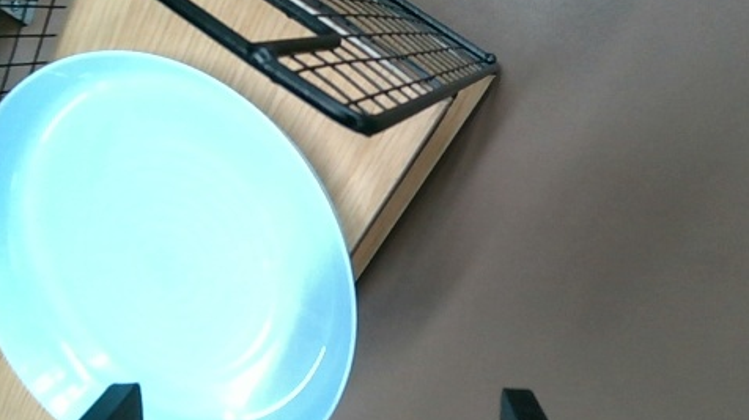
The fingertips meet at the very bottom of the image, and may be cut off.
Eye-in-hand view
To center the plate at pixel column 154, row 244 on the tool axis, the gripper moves 0.08 m left and 0.02 m up.
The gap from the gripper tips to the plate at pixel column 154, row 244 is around 0.13 m.
